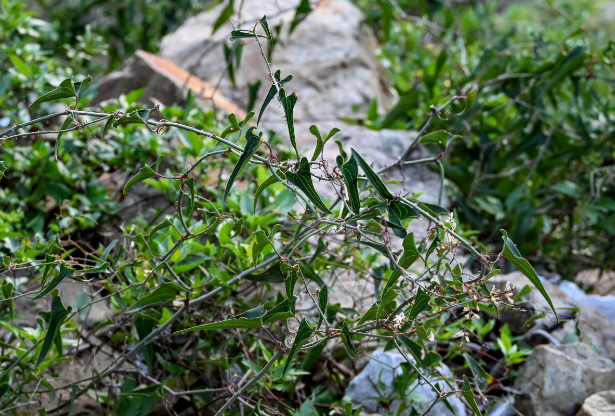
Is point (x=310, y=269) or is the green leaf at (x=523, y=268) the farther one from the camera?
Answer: point (x=310, y=269)
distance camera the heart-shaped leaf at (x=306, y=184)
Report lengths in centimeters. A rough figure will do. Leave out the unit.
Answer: 69
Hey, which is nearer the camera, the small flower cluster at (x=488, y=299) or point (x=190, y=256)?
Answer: small flower cluster at (x=488, y=299)
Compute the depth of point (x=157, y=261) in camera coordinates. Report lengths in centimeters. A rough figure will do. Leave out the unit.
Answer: 88
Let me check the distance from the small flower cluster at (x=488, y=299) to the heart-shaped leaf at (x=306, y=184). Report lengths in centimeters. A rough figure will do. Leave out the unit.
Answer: 18
